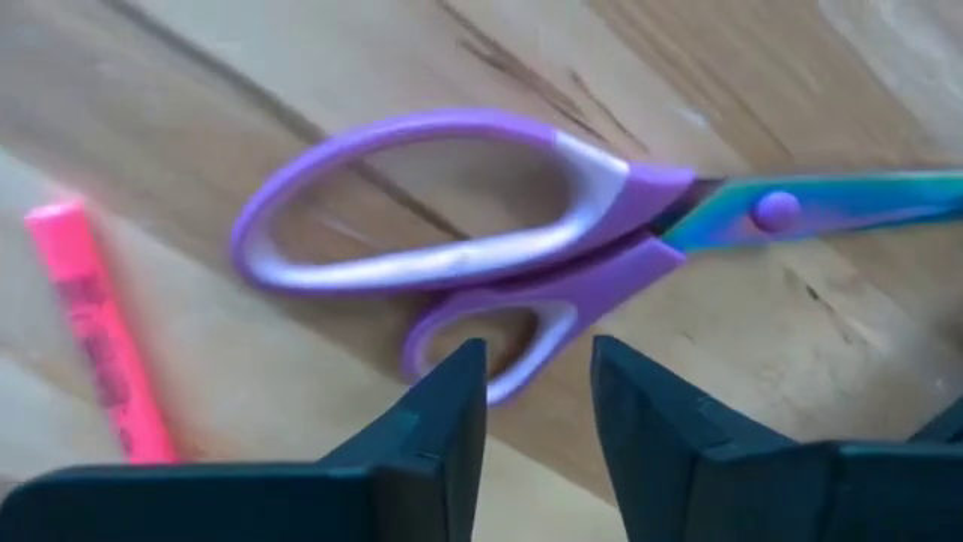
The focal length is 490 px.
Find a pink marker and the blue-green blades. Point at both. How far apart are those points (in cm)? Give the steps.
Pink marker: at (103, 331), depth ≈ 12.4 cm
Blue-green blades: at (843, 204), depth ≈ 11.9 cm
Offset in the image plane ≈ 18.9 cm
Depth offset = 12.4 - 11.9 = 0.5 cm
Straight-line distance = sqrt(offset in the image plane^2 + depth offset^2) = sqrt(18.9^2 + 0.5^2) = 18.9 cm
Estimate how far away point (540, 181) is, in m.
0.117
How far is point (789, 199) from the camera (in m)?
0.117
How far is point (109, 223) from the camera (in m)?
0.117
